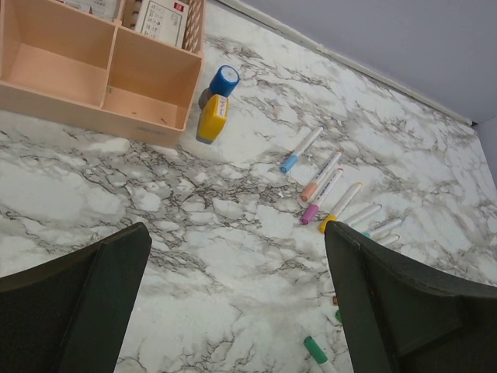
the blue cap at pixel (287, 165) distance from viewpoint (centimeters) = 42
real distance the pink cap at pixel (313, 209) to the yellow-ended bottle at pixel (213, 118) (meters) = 0.18
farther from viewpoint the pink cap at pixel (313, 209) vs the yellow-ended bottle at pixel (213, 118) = pink cap
